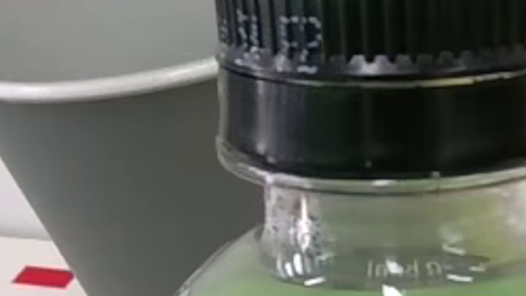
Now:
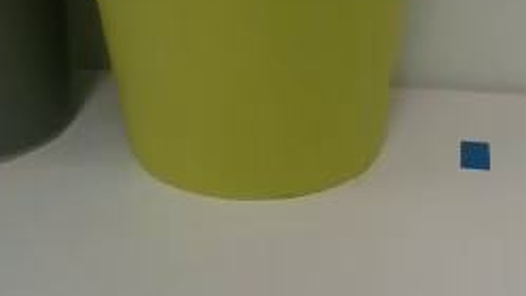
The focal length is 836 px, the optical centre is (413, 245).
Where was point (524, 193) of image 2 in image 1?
out of view
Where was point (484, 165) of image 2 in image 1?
out of view
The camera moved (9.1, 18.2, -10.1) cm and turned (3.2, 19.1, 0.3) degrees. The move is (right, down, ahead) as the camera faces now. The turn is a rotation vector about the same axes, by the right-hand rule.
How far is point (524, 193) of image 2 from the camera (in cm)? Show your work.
Match in image 1: out of view, so can't triangulate
Depth ≈ 50.4 cm
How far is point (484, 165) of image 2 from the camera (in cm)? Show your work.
Match in image 1: out of view, so can't triangulate
Depth ≈ 52.9 cm
